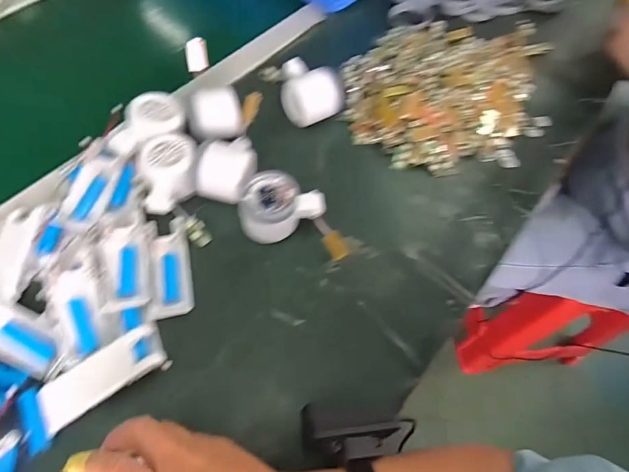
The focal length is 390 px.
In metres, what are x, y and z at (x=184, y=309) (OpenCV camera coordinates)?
(-0.126, 0.072, 0.378)

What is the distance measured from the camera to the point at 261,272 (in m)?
0.407

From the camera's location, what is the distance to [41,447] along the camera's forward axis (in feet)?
1.020

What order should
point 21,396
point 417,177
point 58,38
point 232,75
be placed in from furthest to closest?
1. point 58,38
2. point 232,75
3. point 417,177
4. point 21,396

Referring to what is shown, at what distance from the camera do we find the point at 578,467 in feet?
0.858

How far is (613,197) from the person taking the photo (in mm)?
610

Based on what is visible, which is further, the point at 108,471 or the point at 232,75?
the point at 232,75

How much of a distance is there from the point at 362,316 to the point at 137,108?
1.059 ft

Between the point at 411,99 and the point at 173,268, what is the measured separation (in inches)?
14.00

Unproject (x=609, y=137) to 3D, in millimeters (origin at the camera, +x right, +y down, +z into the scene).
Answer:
(448, -150, 613)

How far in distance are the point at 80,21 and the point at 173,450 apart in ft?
2.394

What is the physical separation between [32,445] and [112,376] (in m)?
0.078

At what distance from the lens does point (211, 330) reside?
0.378 metres

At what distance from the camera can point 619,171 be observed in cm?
60.0

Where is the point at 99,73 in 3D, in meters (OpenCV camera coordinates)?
(-0.398, -0.300, 0.715)

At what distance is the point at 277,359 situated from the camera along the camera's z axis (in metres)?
0.368

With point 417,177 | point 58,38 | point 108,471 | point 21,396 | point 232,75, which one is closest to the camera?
point 108,471

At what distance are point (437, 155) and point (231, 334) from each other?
31.8 cm

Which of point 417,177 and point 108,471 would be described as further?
point 417,177

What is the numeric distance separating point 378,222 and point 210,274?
194mm

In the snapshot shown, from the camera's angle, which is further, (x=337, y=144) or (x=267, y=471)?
(x=337, y=144)

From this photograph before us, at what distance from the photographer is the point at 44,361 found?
33.9 centimetres

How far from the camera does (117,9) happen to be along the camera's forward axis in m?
0.702
